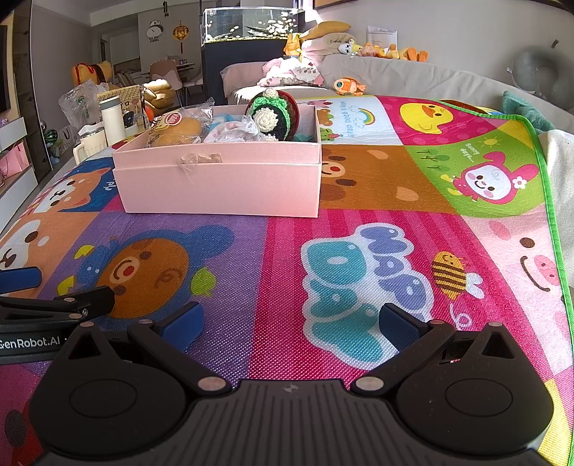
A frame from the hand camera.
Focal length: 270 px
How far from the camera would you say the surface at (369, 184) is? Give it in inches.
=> 11.4 in
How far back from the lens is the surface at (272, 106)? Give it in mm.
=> 241 mm
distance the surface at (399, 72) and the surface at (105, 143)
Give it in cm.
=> 132.0 cm
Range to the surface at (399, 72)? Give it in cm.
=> 107.3 cm
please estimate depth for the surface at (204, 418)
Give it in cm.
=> 4.3 cm
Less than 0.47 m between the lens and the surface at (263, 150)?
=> yep
